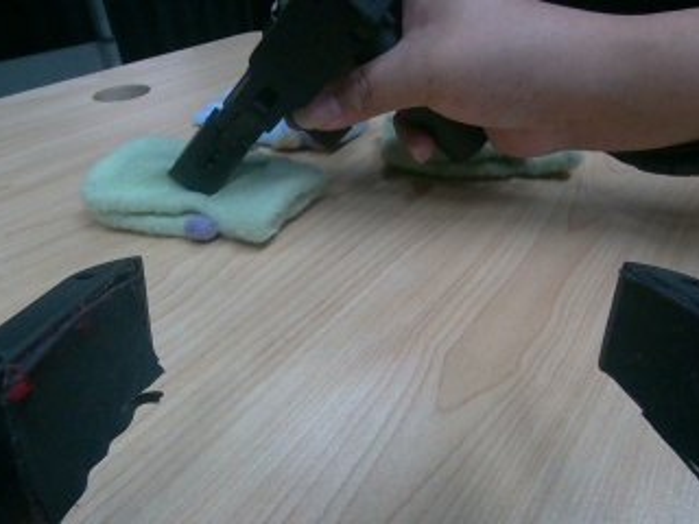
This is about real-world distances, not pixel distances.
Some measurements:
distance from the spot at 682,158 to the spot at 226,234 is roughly 0.207 m
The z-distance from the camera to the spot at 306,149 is 0.308 m.
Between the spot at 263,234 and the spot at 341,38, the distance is 0.090 m.
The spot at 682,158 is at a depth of 0.210 m.
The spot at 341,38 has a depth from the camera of 0.180 m.
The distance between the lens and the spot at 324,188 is 0.260 m.
